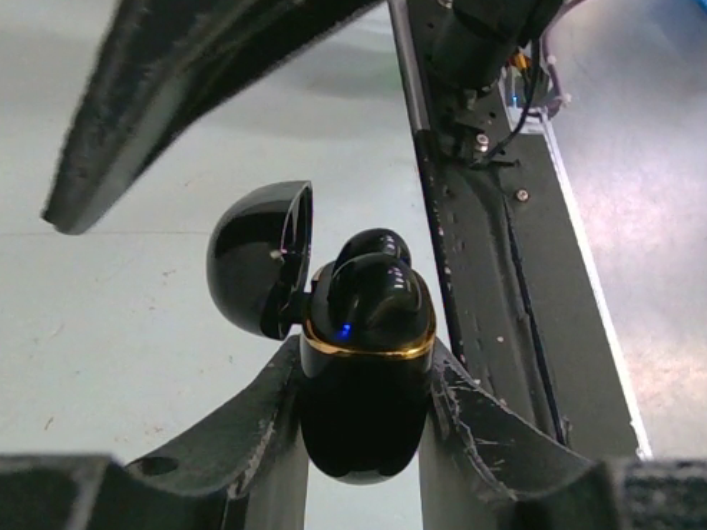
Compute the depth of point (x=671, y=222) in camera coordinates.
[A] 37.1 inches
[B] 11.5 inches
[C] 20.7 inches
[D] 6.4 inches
[C] 20.7 inches
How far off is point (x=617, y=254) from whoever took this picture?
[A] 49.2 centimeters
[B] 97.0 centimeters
[A] 49.2 centimeters
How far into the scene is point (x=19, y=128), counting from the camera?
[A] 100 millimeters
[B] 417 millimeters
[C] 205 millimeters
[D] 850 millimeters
[B] 417 millimeters
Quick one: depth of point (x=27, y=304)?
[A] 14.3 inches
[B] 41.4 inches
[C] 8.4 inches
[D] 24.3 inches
[A] 14.3 inches
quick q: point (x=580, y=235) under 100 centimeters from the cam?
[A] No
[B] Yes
[B] Yes
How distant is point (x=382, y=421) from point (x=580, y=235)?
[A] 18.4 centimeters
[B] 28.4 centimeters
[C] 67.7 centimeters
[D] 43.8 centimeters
[D] 43.8 centimeters
